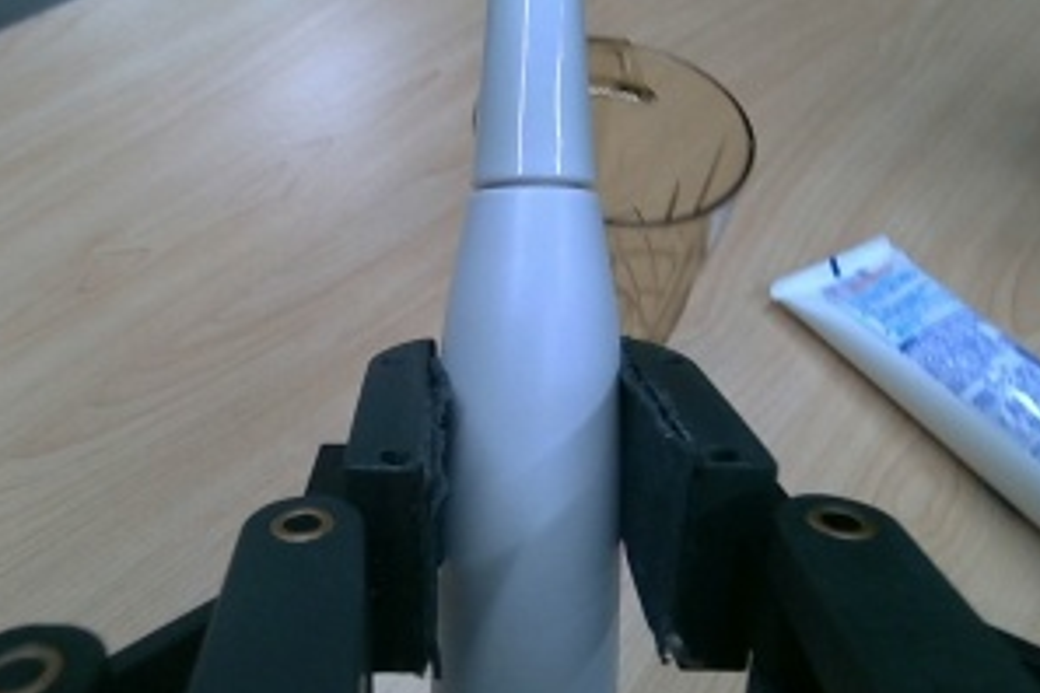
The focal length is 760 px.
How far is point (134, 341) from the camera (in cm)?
29.0
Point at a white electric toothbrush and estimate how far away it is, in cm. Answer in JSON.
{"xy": [530, 575], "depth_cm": 9.2}
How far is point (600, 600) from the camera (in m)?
0.09
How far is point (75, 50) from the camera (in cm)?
39.1
